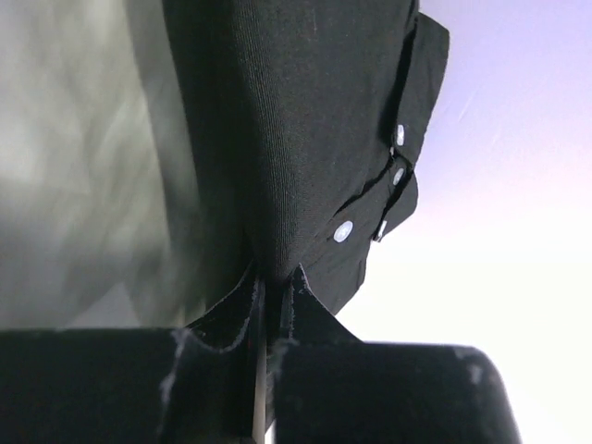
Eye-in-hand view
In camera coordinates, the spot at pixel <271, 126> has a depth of 4.5 inches.
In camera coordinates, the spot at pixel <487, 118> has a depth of 11.8 inches.
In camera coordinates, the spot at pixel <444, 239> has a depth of 14.8 inches.
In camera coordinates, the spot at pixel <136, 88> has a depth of 3.9 inches.
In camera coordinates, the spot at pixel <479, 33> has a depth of 10.8 inches.
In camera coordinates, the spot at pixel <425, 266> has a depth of 15.9 inches.
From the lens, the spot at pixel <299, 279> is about 4.6 inches away.
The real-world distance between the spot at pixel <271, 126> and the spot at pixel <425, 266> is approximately 13.3 inches.
